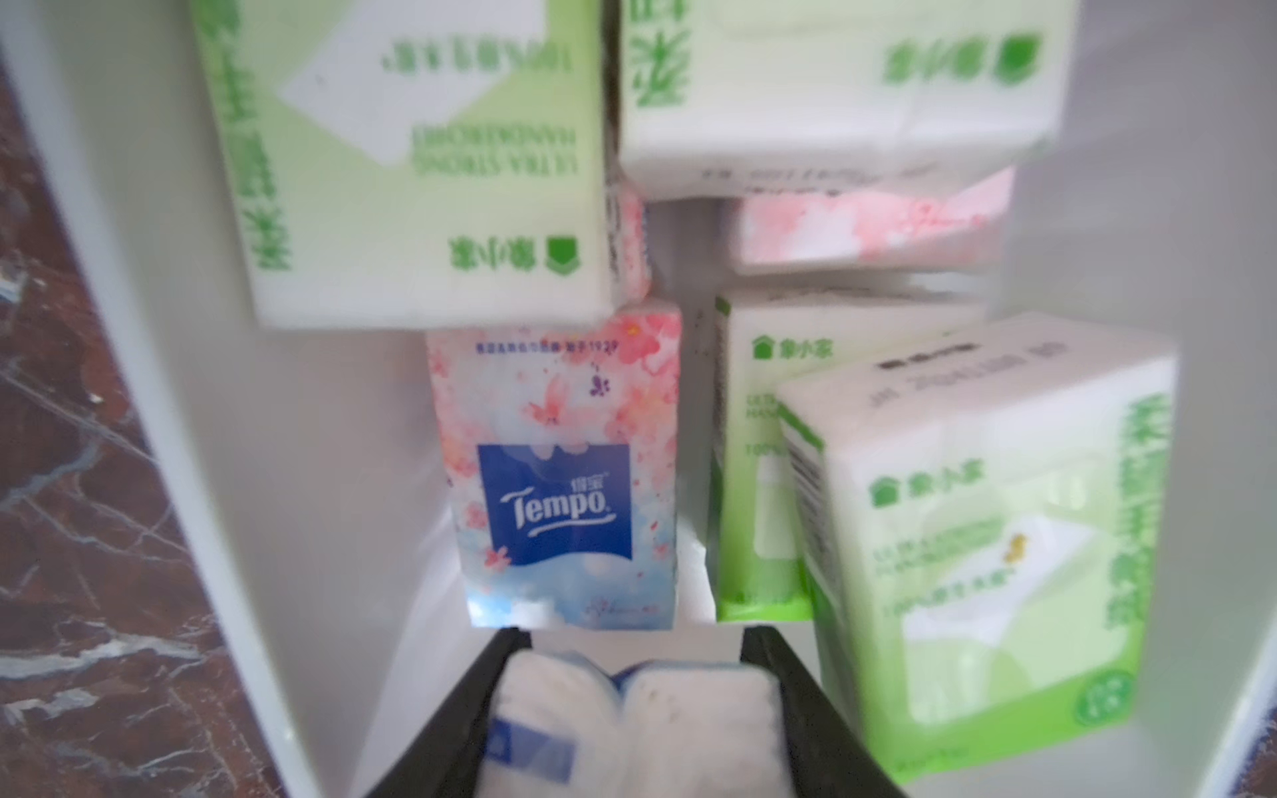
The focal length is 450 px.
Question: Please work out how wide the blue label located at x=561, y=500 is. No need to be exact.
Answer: 3 centimetres

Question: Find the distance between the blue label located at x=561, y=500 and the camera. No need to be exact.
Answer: 10 centimetres

